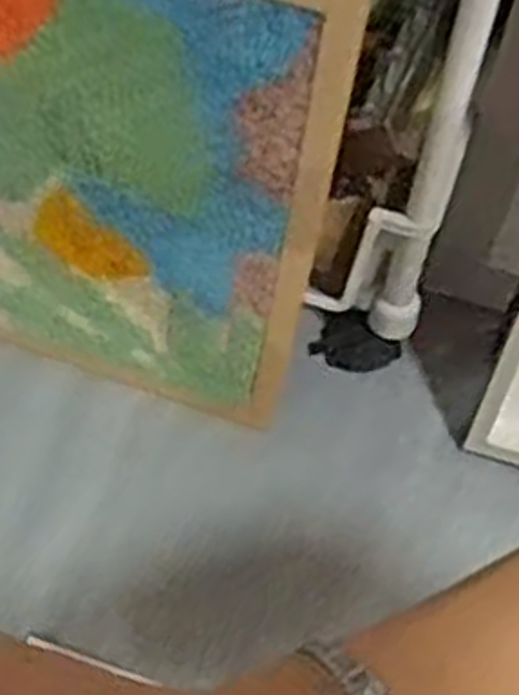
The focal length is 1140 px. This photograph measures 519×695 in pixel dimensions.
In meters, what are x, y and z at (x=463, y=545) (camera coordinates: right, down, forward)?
(0.142, 0.139, 0.805)

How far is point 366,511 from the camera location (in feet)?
2.675

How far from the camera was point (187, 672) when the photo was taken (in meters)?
0.742

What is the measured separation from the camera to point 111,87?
2.079 ft

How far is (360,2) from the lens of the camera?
1.859 feet

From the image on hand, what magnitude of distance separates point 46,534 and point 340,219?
0.296 meters

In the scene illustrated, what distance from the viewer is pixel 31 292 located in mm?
797

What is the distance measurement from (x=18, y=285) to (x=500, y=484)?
1.208 ft

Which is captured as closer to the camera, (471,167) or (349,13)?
(349,13)

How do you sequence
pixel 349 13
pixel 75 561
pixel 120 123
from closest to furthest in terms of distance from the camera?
pixel 349 13 → pixel 120 123 → pixel 75 561

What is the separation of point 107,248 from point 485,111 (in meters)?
0.278

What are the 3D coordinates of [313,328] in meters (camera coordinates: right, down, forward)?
(0.040, -0.013, 0.870)

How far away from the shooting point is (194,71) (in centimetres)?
61.0

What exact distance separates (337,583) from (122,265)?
261 mm

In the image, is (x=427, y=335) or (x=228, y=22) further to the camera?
(x=427, y=335)

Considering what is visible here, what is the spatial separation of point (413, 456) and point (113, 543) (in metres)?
0.225

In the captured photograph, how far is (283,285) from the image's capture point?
72.3cm

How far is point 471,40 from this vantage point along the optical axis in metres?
0.643

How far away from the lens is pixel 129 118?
64.5 cm

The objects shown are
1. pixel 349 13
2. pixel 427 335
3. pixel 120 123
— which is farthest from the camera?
pixel 427 335

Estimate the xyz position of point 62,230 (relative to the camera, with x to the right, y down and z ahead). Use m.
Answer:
(-0.128, -0.075, 0.738)

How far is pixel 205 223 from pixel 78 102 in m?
0.104
